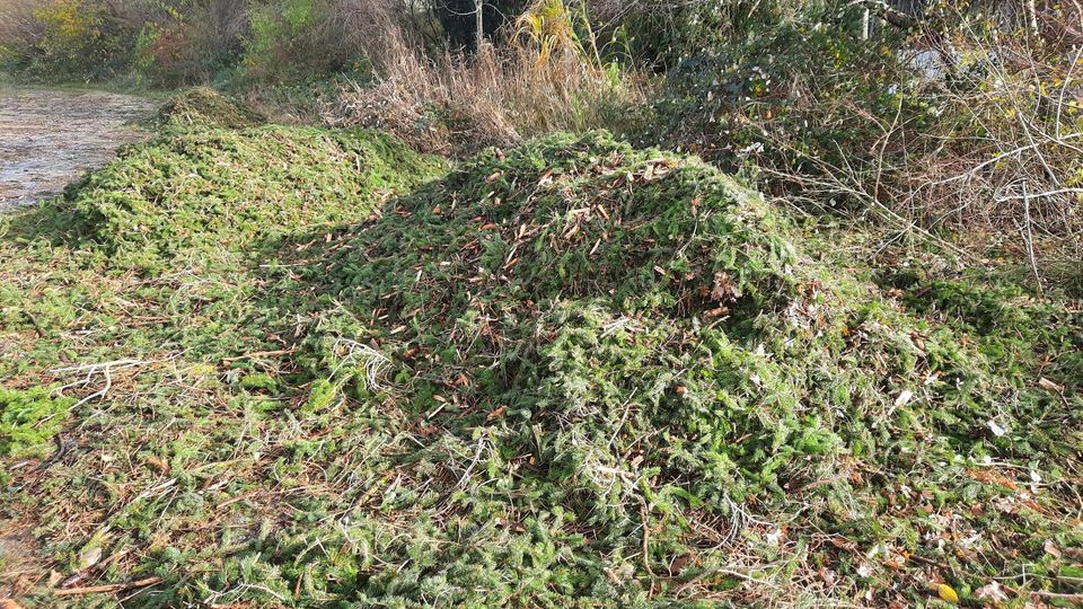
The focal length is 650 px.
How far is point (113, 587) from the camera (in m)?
1.979
